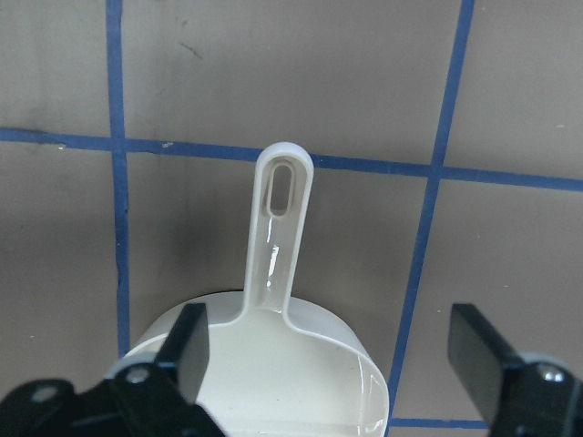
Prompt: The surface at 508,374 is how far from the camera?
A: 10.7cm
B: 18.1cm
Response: A

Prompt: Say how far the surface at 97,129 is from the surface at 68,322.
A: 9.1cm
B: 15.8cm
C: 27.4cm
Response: B

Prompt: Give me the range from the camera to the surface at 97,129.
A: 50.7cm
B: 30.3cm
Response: B

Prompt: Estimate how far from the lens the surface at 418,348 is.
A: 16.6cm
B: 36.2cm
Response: B

